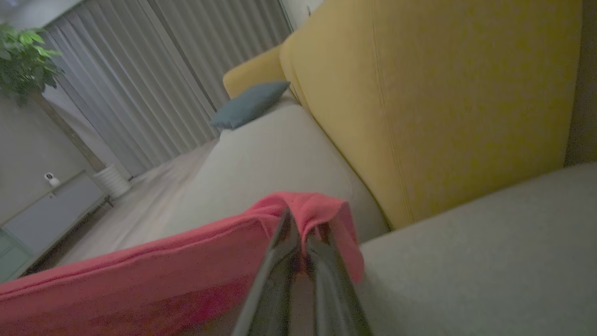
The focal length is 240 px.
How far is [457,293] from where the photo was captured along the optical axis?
0.653 feet

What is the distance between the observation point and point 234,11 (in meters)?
3.08

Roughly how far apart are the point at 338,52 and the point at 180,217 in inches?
21.97

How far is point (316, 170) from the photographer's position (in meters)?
0.58

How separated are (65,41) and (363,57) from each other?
4.18 m

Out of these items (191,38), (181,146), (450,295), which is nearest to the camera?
(450,295)

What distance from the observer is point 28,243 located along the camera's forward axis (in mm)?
1720

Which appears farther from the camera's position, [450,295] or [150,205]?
[150,205]

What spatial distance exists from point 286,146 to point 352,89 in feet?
1.39

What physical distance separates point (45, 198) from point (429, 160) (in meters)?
2.89

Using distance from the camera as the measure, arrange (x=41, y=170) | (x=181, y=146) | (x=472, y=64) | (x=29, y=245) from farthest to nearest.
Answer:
(x=181, y=146) → (x=41, y=170) → (x=29, y=245) → (x=472, y=64)

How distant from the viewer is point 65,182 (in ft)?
7.35

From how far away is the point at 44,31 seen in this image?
2.89 meters

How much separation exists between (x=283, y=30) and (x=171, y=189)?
2362mm

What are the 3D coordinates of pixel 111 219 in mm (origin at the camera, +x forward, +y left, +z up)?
(2238, 1768, -493)

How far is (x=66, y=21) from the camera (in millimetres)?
2898

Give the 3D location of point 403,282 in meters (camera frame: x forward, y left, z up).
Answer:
(0.230, -0.104, -0.114)

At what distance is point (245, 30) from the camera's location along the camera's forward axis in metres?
3.16

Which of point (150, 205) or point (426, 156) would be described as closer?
point (426, 156)

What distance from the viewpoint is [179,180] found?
2403 mm

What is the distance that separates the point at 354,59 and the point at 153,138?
3.85 meters

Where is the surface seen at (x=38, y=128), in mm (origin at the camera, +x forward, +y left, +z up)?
(2602, 2844, 435)

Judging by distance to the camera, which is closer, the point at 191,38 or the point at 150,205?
the point at 150,205
